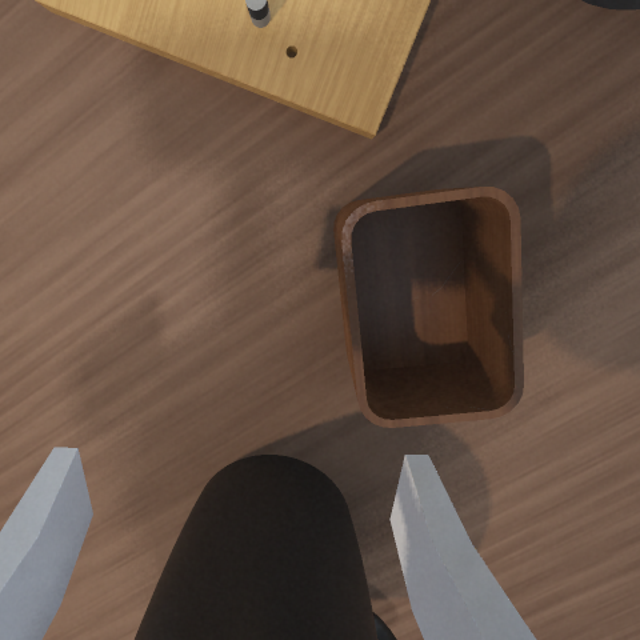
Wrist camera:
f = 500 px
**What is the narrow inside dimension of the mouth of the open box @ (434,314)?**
5cm

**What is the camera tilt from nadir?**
14 deg

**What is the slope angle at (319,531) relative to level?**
88 deg

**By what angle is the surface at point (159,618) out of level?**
89 deg

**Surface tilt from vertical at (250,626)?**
0 deg

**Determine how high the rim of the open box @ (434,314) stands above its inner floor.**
5cm

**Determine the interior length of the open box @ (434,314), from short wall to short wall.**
7cm

